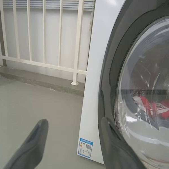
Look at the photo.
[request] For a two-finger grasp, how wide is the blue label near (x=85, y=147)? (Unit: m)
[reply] 0.059
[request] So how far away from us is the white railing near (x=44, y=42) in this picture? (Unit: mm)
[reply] 1132
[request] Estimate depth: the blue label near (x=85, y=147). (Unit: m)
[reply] 0.593
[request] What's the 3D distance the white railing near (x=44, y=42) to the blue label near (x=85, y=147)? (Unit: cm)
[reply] 91.4
